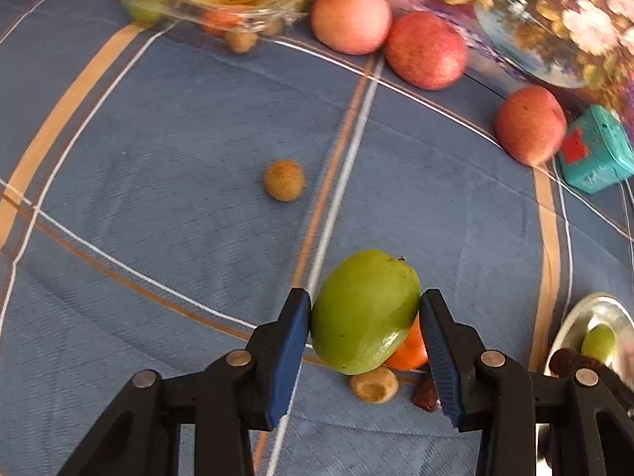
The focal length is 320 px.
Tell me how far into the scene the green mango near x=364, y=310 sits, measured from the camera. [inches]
It's about 4 in away.
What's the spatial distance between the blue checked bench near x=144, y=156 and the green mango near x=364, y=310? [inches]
Roughly 7 in in a straight line.
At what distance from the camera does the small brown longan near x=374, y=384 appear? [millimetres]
Somewhere near 162 mm.
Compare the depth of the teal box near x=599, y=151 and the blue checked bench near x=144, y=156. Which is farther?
I'd go with the teal box.
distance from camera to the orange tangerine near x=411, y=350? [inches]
Approximately 7 in.
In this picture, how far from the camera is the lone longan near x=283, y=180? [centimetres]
Looks like 19 cm.
